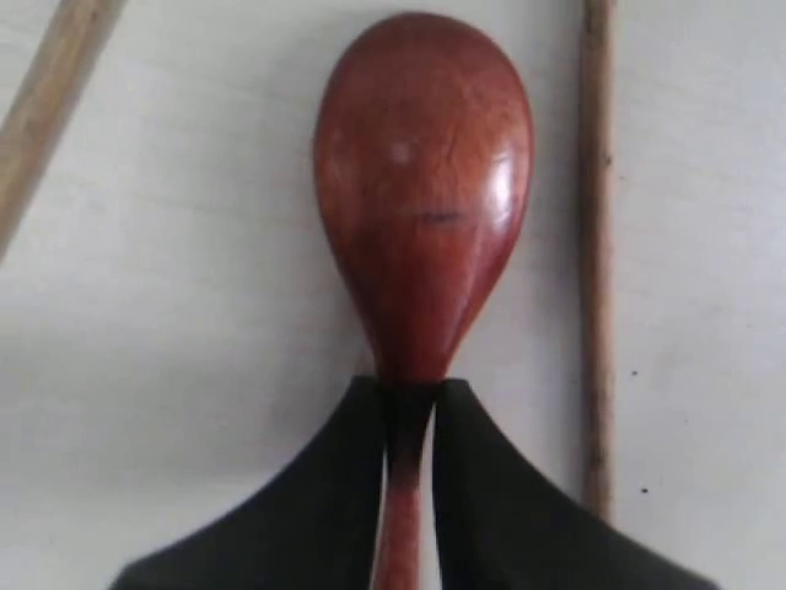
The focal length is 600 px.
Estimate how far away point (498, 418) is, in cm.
13.5
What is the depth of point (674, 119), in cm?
12.5
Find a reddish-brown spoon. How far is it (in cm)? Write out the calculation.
Location: (424, 141)
Edge pixels: (319, 200), (526, 200)
Size in pixels = 526 - 319 = 207 px
True size ~ 3.7 cm
Depth = focal length * true size / size in pixels = 600 * 3.7 / 207 = 10.7 cm
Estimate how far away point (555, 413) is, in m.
0.140
